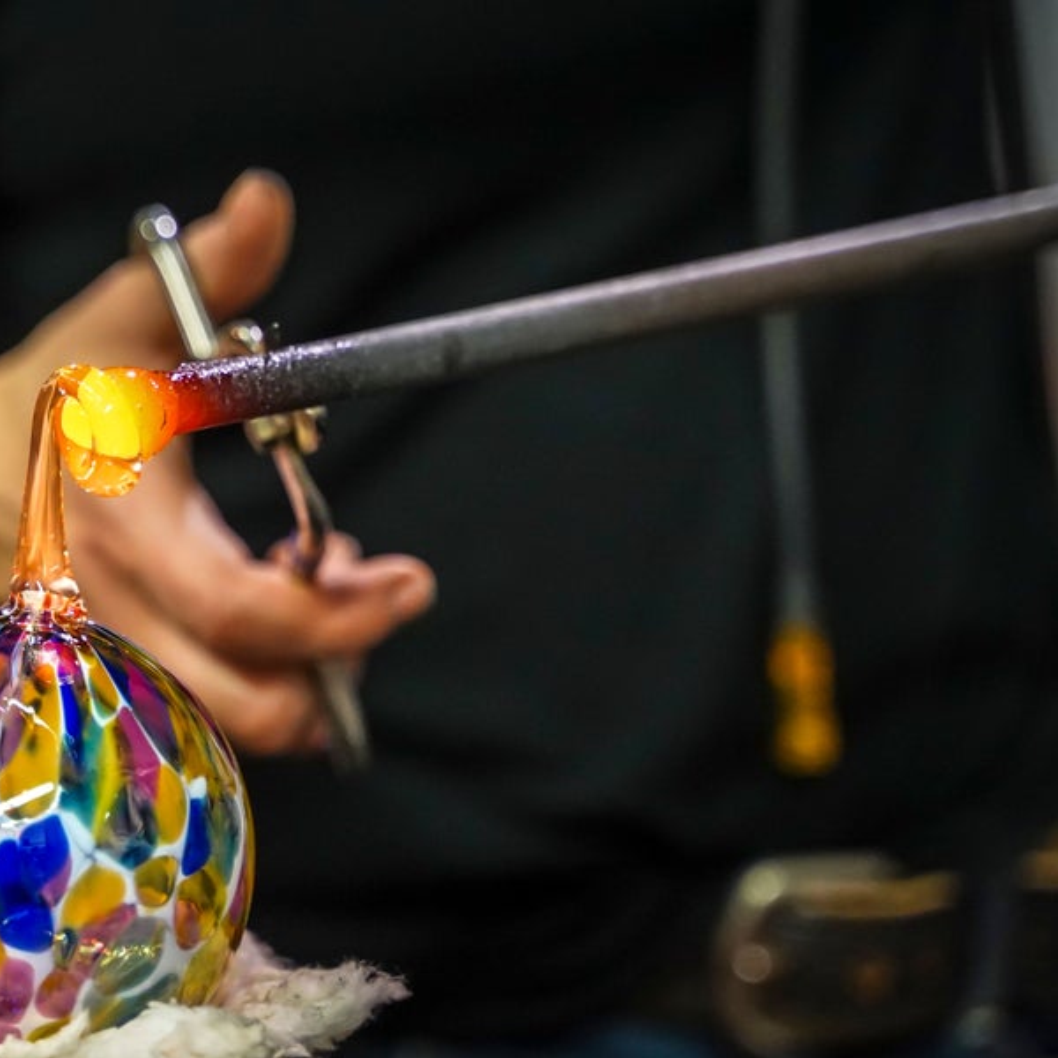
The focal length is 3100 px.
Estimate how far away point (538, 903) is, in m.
1.019
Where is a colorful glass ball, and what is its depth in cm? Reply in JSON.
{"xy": [13, 834], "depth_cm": 68.7}
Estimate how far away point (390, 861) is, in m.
1.012
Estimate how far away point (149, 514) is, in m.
0.869
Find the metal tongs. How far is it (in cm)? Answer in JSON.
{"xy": [267, 443], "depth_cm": 78.8}
